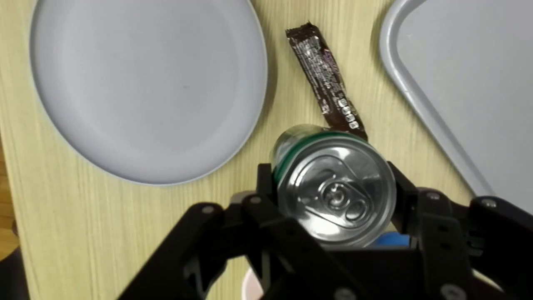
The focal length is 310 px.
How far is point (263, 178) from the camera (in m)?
0.14
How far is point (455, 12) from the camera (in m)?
0.31
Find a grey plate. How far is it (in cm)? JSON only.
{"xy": [146, 83], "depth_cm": 34.6}
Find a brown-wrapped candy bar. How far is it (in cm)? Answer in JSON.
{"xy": [326, 79], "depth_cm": 30.2}
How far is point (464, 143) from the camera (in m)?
0.33
